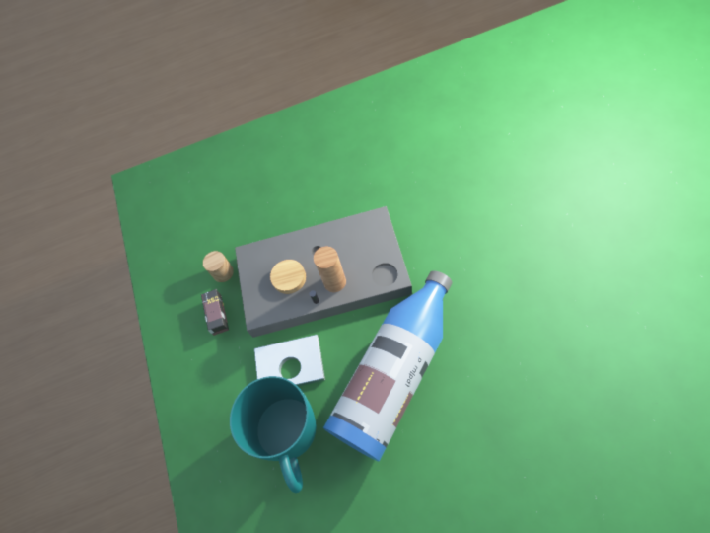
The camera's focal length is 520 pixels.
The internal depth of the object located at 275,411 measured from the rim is 7 cm.
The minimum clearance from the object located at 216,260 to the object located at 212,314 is 2 cm.
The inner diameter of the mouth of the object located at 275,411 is 8 cm.
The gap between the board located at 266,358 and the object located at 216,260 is 11 cm.
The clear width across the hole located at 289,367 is 3 cm.
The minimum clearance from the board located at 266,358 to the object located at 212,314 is 5 cm.
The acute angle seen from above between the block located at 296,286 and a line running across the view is 13 deg.
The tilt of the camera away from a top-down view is 28 deg.
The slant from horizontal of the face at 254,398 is 85 deg.
